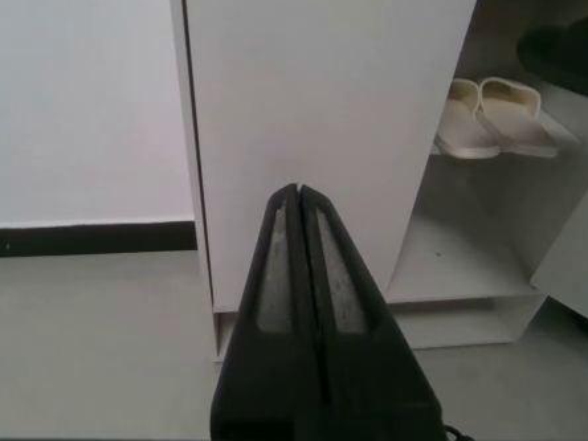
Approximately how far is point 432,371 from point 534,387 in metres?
0.158

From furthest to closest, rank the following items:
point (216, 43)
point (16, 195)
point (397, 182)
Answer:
point (16, 195), point (397, 182), point (216, 43)

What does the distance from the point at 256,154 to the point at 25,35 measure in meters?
0.406

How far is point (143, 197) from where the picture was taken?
2.493ft

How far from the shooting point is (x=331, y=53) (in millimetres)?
364

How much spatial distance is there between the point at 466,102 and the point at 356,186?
23.7 centimetres

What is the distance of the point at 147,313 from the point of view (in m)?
0.730

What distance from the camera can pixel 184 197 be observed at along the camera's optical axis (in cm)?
76.9

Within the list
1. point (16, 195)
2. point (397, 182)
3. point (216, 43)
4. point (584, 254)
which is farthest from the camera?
point (16, 195)

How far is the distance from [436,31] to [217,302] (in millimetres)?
379

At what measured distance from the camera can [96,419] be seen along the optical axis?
599mm

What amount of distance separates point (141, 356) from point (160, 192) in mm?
278

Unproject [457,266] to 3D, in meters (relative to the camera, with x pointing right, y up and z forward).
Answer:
(0.246, -0.070, 0.678)

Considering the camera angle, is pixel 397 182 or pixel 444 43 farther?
pixel 397 182

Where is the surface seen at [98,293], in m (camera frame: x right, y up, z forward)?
(-0.347, -0.129, 0.749)

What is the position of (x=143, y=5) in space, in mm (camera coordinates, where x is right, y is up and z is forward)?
(-199, 284, 561)

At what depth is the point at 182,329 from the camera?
0.712m

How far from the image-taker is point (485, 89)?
59.5 centimetres

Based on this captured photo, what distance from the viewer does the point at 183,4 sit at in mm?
316

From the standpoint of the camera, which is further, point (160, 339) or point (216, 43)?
point (160, 339)

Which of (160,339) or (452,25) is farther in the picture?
(160,339)

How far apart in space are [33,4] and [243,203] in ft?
1.311

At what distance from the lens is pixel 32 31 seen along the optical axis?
1.839ft
